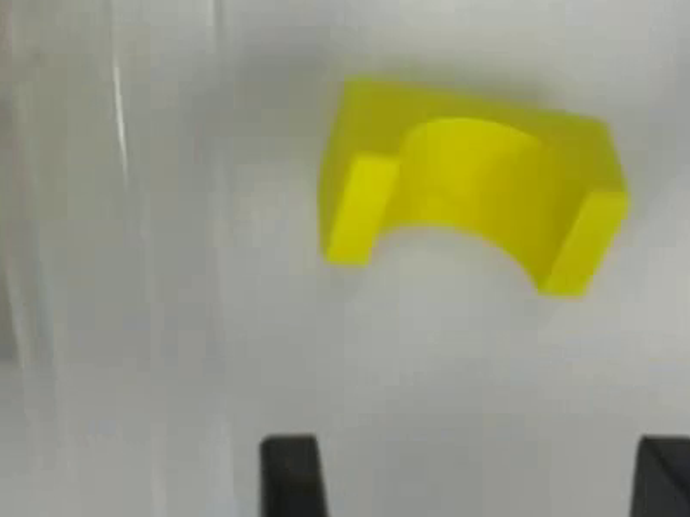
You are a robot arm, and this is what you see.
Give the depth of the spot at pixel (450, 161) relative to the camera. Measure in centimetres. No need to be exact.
Approx. 31 centimetres
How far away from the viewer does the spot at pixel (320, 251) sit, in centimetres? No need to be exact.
Approx. 33 centimetres
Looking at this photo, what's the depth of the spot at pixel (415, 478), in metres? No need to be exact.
Approx. 0.36 metres
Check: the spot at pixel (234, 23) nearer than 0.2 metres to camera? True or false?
False
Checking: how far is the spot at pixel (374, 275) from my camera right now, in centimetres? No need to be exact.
Approx. 33 centimetres
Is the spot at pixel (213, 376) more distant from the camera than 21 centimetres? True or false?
True
